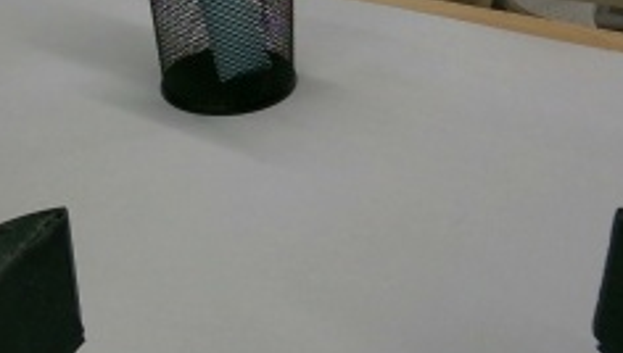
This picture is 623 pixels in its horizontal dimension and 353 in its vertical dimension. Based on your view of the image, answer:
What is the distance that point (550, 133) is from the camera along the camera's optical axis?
0.303 m

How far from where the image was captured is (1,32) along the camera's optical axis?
431 millimetres

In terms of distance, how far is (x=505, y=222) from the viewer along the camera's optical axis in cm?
24.4

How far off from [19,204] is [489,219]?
0.209m

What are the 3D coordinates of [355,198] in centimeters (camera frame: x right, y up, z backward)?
(1.9, -1.0, -25.8)

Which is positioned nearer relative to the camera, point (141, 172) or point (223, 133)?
point (141, 172)

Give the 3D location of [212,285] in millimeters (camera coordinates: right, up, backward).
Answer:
(-38, -42, -215)

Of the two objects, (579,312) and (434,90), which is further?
(434,90)

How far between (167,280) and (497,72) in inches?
9.77

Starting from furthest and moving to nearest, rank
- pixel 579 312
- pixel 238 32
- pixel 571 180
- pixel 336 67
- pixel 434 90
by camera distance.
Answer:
pixel 336 67, pixel 434 90, pixel 238 32, pixel 571 180, pixel 579 312

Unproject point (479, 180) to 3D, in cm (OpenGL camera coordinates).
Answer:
(7.7, -0.2, -26.9)

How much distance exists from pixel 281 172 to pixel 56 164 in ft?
0.372

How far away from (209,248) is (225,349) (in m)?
0.051

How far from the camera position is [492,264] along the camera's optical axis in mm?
223

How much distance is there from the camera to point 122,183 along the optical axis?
0.884 ft

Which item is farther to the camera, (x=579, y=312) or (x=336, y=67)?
(x=336, y=67)

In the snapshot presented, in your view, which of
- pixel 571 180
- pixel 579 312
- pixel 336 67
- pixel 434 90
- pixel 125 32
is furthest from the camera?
pixel 125 32

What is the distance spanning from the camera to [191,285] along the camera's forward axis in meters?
0.215

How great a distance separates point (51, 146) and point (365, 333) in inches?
7.78

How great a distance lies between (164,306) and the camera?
206mm

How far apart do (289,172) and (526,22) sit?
30.6cm

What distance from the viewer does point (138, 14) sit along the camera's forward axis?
46.0 centimetres

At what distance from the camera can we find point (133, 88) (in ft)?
1.153
